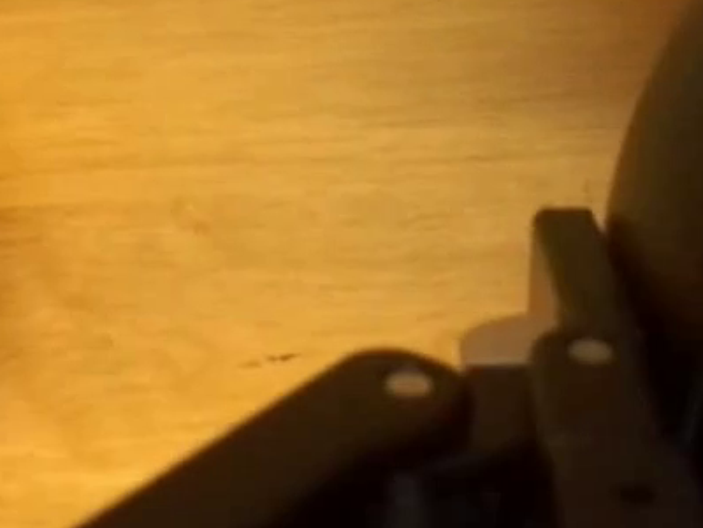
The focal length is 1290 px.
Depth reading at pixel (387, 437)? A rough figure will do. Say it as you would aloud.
eleven centimetres
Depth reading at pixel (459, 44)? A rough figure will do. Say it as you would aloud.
twenty-four centimetres
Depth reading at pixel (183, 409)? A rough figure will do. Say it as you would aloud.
thirty centimetres
